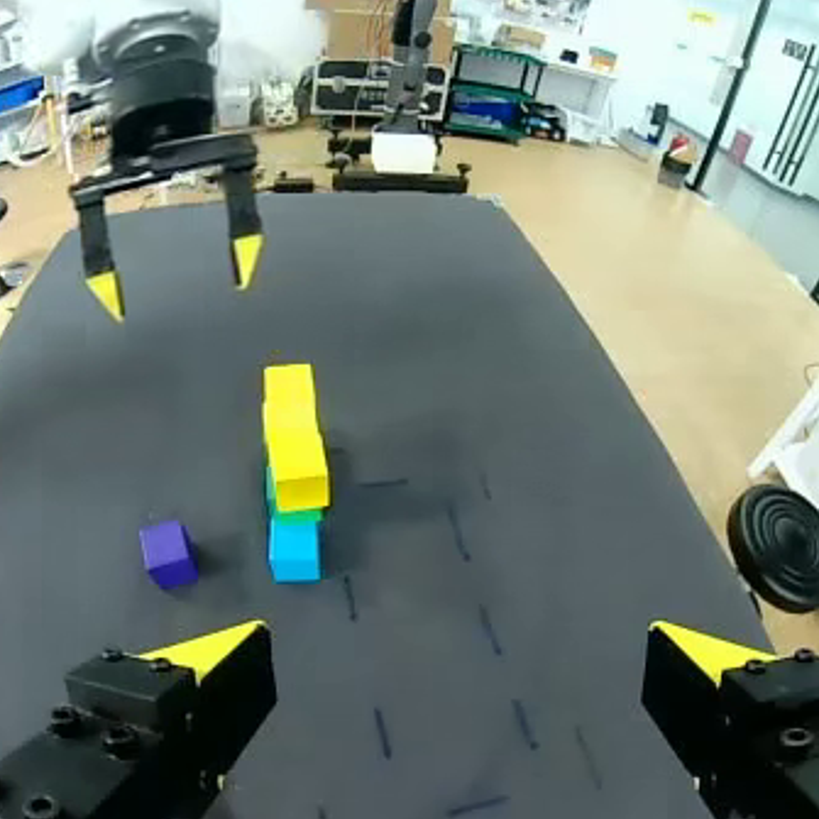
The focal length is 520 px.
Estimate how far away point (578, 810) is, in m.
0.248
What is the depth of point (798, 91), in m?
2.643
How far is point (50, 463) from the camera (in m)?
0.316
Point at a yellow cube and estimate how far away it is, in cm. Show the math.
Pixel: (297, 453)
Opposite edges: (293, 428), (305, 510)
Size in pixels = sqrt((305 - 293)**2 + (510 - 428)**2) = 83 px
True size ~ 4.6 cm
Distance from the camera = focal length * true size / size in pixels = 520 * 4.6 / 83 = 28.8 cm
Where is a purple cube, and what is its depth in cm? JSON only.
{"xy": [165, 541], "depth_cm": 27.7}
